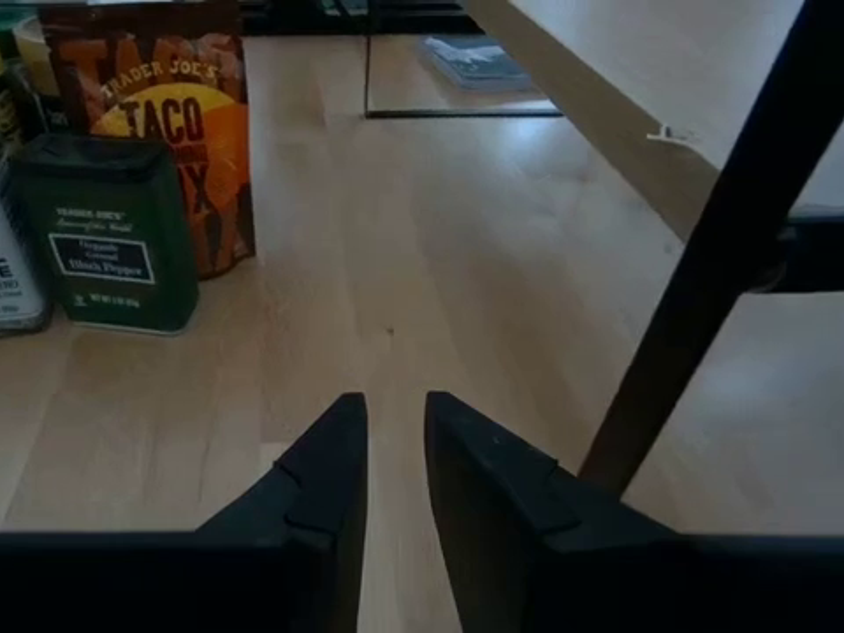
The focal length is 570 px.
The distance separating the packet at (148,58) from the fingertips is 8.2 in.
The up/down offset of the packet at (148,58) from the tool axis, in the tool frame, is 2.9 in up.
